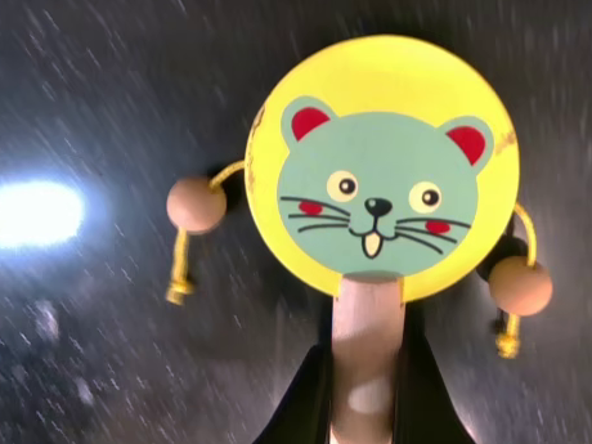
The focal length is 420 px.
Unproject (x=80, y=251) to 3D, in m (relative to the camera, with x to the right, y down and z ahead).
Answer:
(-0.052, 0.007, 0.105)

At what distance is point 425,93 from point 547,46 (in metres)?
0.027

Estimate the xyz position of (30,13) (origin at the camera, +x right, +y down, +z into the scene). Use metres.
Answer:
(-0.053, -0.042, 0.088)

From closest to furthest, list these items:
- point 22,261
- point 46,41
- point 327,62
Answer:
point 327,62, point 46,41, point 22,261

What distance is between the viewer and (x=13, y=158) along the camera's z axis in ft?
0.328

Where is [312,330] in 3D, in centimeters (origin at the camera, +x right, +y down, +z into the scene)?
(0.4, 2.6, 10.1)

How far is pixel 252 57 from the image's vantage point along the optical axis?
0.083m

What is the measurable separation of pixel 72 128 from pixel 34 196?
0.81 inches

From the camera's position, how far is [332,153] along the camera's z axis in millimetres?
72

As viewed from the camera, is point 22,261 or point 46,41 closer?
point 46,41

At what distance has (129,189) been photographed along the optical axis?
0.097 m

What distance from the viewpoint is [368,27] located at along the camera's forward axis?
0.254ft

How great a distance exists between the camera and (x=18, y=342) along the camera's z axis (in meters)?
0.119

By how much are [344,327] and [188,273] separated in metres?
0.042

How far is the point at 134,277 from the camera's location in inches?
4.14

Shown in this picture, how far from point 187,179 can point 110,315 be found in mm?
46

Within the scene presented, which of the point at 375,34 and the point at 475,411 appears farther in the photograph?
the point at 475,411

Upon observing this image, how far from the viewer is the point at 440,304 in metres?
0.093

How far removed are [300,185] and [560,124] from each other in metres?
0.051

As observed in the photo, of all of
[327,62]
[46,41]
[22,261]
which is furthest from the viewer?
[22,261]

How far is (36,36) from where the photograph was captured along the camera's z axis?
8.9 cm

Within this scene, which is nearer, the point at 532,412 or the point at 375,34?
the point at 375,34

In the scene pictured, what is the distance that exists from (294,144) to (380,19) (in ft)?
0.095
